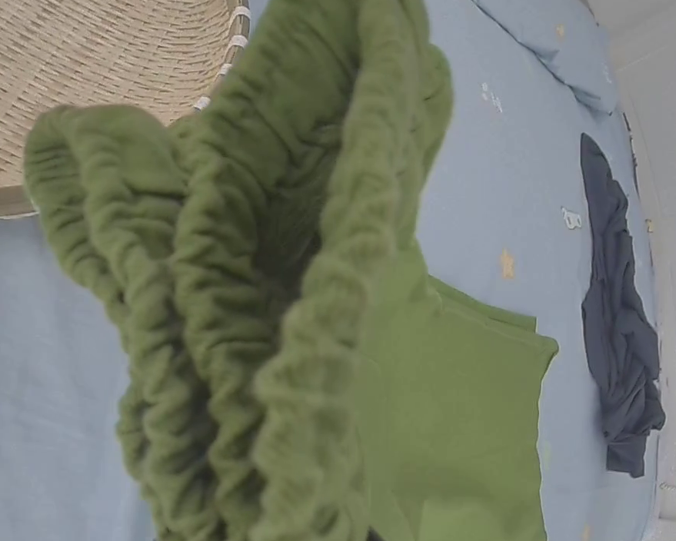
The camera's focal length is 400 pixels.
1. How far does the camera sit from the spot at pixel 607,383, in cm?
About 54.8 centimeters
2. Would you say the spot at pixel 597,38 sits under 60 centimeters away from the camera? (yes/no)
No
3. Estimate how far from the lens the spot at pixel 443,206 is. Report lengths in cm.
About 39.7 centimeters
4. Is the spot at pixel 442,293 nearer the camera than the spot at pixel 31,403, or is it the reverse?
The spot at pixel 31,403
5. which is nearer, the spot at pixel 457,288 or the spot at pixel 618,355
The spot at pixel 457,288
